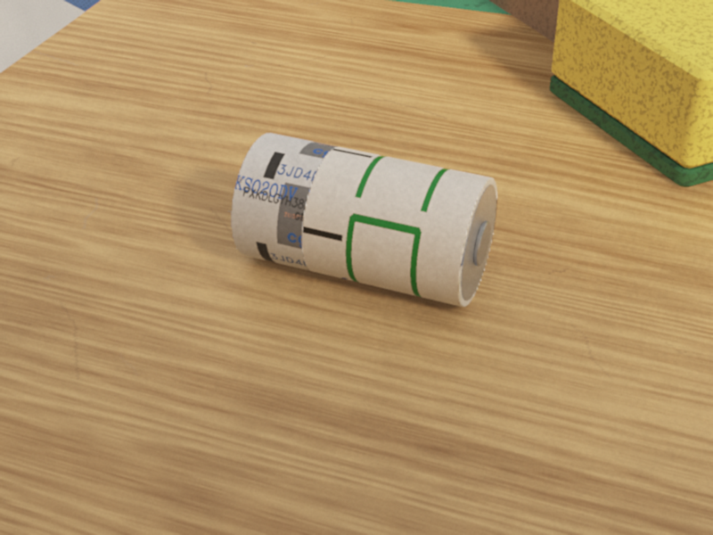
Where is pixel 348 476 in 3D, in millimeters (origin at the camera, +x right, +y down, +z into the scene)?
(-2, 45, 252)

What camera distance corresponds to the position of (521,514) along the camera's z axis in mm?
244

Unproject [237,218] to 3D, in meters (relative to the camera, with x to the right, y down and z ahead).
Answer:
(-0.030, -0.012, 0.299)

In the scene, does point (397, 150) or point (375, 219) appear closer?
point (375, 219)

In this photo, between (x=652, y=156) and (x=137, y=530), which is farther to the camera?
(x=652, y=156)

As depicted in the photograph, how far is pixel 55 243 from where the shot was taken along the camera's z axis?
1.059ft

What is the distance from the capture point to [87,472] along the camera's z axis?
0.827 ft

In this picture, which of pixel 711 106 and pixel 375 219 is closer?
pixel 375 219

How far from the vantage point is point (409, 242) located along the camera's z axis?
11.18 inches

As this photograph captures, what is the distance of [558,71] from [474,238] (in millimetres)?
123

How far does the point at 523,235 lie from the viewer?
328 millimetres

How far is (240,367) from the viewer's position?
28.1cm

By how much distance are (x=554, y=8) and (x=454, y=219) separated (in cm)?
17.3

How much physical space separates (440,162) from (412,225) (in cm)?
8.1

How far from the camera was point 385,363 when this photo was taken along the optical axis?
0.927 feet

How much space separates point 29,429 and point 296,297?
7.6cm

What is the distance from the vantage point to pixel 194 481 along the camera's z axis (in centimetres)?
25.0

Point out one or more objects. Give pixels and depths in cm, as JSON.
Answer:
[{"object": "battery", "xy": [364, 218], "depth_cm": 28.7}]
